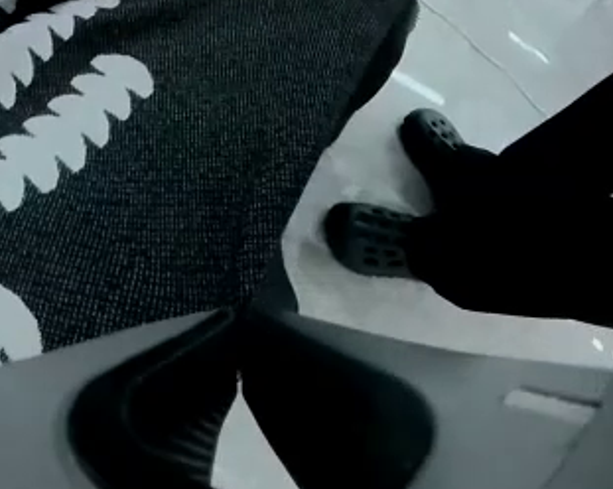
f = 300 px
Which of pixel (499, 111) or pixel (405, 231) is the shorter distance from the camera?
pixel (405, 231)

Which of pixel (375, 202) or pixel (491, 46) is the shorter distance from the camera?
pixel (375, 202)

Which of pixel (401, 209) or pixel (361, 213) is the shorter distance from the camera?
pixel (361, 213)

What is the Euclidean distance between pixel (499, 111) and pixel (405, 231)?
approximately 581 mm

Check whether the distance from the camera to pixel (391, 133) is below 860 mm. Answer yes or no.
yes

Based on this photo, what's the distance between pixel (391, 133) and pixel (401, 209)?
approximately 168 mm

